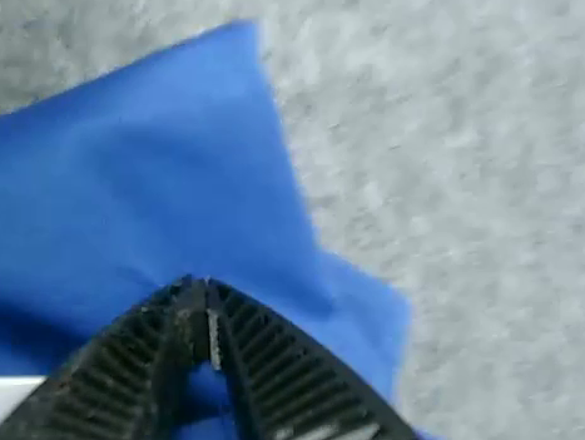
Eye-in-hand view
Input: Order the point at (198, 260) and the point at (455, 263) by distance to the camera: which is closest?
Output: the point at (198, 260)
Input: In this picture, how far from the camera is the point at (392, 248)? No need to be exact. Say it as you would aloud.
Output: nineteen centimetres
Input: Distance from camera to the point at (142, 262) minus distance to the point at (313, 387): what is it? No need to be exact. Say it as you would aloud.
Output: five centimetres
Input: farther from camera: the point at (469, 33) than the point at (262, 387)? Yes or no?
Output: yes
Input: Q: distance between the point at (392, 248) and the point at (469, 33)? No need to be exact. Say it as you would aloud.
Output: eight centimetres
Input: Checking: how far is the point at (198, 260) from the point at (262, 387)? No need to be exact. Say it as you would aloud.
Output: six centimetres
